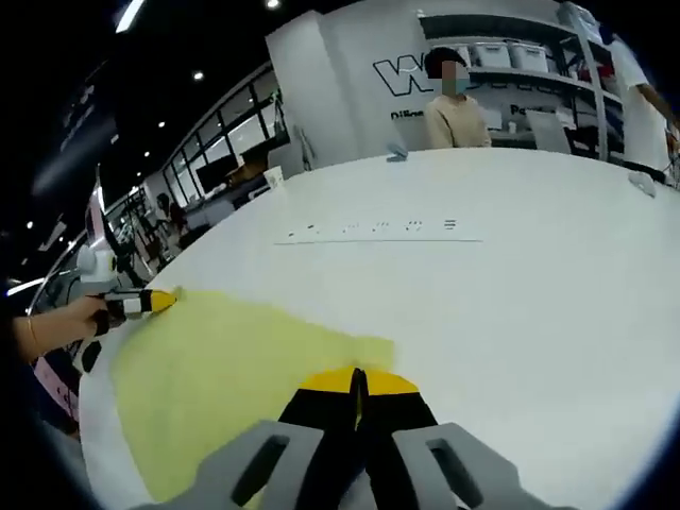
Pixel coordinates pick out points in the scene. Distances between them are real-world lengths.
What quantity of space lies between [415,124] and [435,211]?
7.487ft

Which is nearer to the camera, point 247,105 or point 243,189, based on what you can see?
point 243,189

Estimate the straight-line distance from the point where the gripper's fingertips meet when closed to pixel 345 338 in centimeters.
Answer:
3.2

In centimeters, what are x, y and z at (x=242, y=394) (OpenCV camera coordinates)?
(-7.7, 9.2, 12.7)

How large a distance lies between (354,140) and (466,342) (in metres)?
2.404

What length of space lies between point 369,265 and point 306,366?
118mm

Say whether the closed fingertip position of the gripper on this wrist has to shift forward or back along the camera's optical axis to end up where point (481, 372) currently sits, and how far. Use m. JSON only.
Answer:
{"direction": "back", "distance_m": 0.024}

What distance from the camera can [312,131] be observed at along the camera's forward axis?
213.9 centimetres

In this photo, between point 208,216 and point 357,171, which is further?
point 208,216

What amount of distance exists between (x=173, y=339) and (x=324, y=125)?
2459mm

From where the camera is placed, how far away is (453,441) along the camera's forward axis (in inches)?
1.81

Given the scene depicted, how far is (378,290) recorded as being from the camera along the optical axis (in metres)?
0.188

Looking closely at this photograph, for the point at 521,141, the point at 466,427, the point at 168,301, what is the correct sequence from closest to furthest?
1. the point at 466,427
2. the point at 168,301
3. the point at 521,141

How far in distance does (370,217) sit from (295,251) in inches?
4.55

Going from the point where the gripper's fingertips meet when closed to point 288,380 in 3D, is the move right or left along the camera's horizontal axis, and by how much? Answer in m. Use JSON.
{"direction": "left", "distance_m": 0.053}

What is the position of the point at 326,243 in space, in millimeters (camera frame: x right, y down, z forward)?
(-32, -29, 288)

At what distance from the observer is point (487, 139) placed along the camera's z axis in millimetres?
779

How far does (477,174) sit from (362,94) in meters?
2.313

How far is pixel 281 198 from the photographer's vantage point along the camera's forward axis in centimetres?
62.6

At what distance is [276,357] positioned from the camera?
0.151m

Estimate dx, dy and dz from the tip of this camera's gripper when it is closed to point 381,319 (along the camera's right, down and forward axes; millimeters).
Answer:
(11, -16, 34)

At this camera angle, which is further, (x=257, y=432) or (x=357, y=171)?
(x=357, y=171)

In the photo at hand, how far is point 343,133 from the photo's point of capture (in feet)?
6.801

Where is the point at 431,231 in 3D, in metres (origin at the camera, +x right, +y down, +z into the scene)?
(0.091, -0.040, 0.242)

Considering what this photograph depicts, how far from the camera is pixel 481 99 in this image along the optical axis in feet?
4.767

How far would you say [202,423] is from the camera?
0.357 ft

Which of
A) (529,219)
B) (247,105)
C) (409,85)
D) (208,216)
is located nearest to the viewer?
(529,219)
